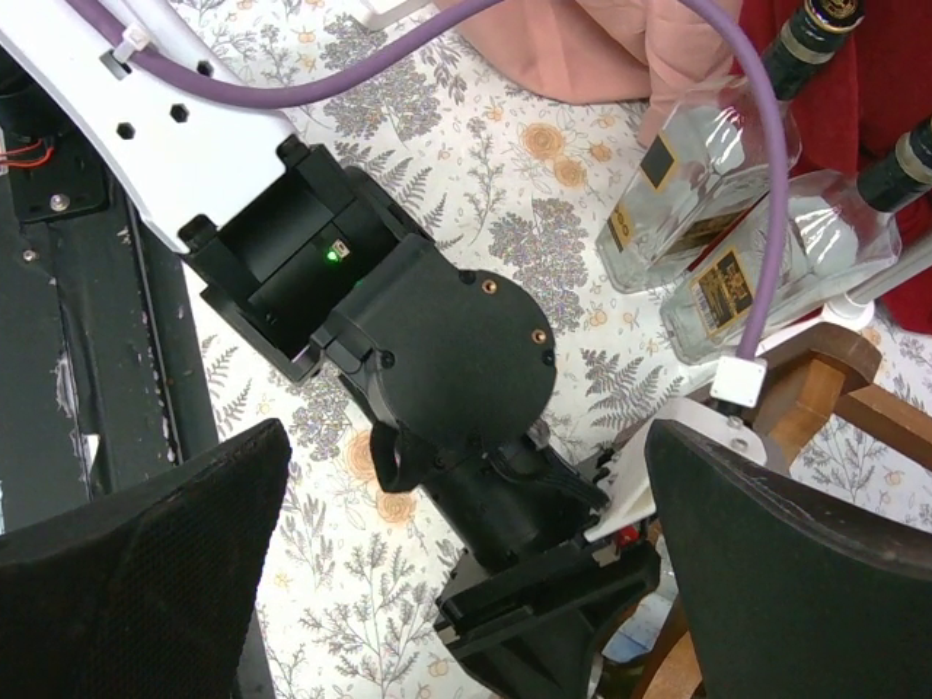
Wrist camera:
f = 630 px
Would pushing the bottle at 842,243 toward the gripper mean moving it leftward in the camera's view?
A) no B) yes
-> B)
From the camera's view, if the gripper moved a little leftward, would the space between it and the bottle at 842,243 get larger or smaller?
A) smaller B) larger
-> B)
